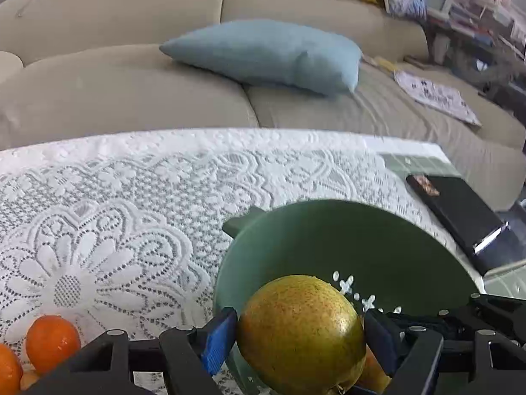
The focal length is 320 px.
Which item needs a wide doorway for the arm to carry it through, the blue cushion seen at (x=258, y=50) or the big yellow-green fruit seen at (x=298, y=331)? the blue cushion
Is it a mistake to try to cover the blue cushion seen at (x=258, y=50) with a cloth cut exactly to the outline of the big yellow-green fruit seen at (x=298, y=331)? yes
